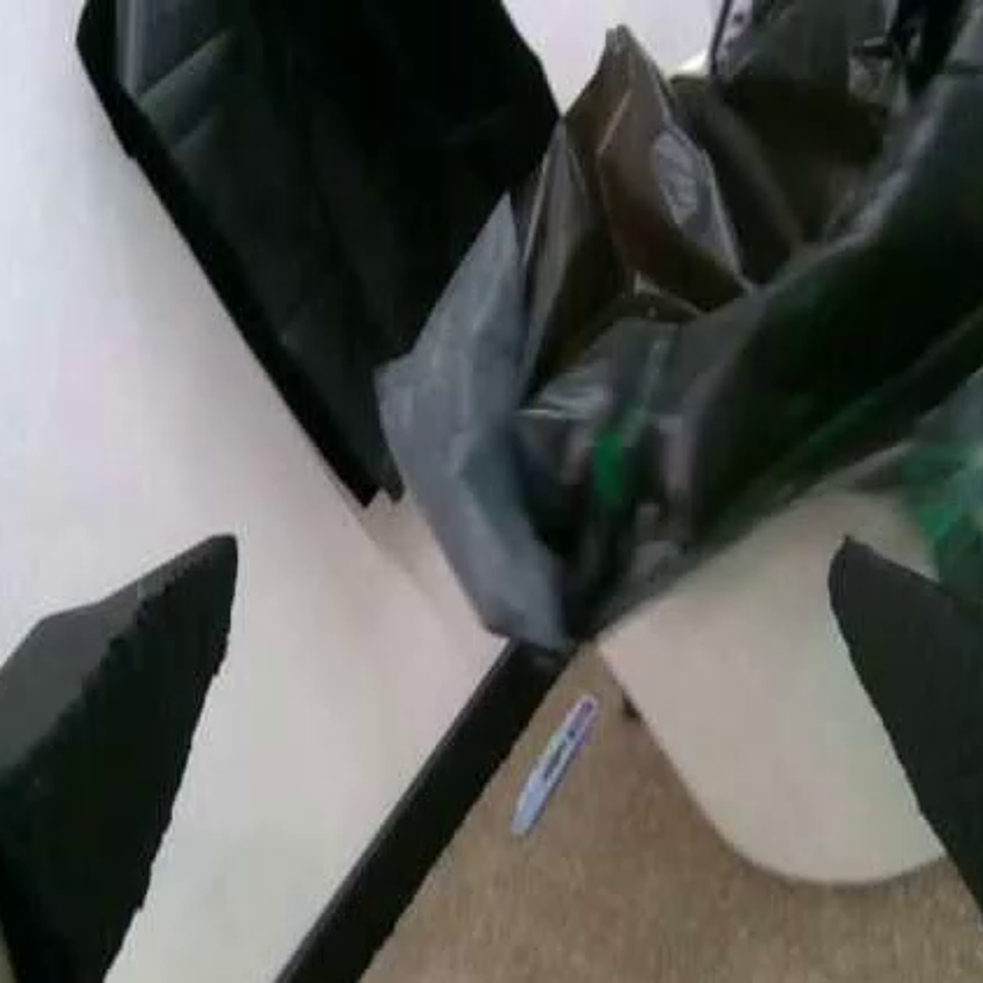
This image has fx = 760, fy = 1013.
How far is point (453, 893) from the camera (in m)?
0.560
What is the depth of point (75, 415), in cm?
44.7
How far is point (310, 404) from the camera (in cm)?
50.8
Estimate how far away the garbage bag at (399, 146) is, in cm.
48.2
